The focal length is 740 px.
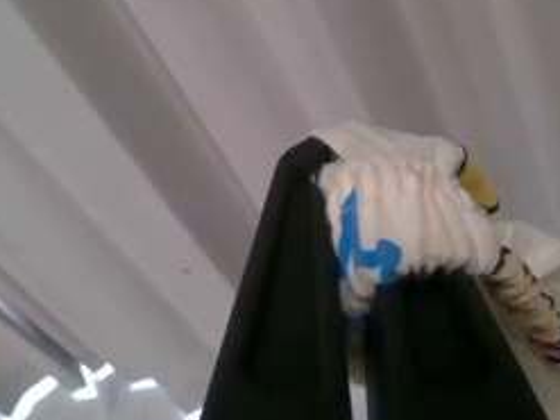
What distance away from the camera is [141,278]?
4.642ft

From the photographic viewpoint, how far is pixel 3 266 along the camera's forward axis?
1369 millimetres

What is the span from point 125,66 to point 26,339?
2.313 feet

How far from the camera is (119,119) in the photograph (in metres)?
1.151

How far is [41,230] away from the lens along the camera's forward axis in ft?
4.315

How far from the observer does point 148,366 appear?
5.139 feet

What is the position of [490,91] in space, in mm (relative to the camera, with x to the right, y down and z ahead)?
(300, -168, 1043)

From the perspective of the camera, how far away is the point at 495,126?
3.485 ft

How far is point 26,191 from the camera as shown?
1.252 metres

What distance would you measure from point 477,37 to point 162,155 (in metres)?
0.523

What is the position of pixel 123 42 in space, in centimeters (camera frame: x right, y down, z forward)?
(-22.5, -24.1, 104.5)

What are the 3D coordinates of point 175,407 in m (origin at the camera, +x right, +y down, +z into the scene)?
(-0.210, 0.396, 1.492)

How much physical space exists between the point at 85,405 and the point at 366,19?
41.28 inches

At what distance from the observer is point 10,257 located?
1351 millimetres

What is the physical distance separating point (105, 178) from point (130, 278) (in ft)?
0.822

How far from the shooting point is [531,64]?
3.345 feet
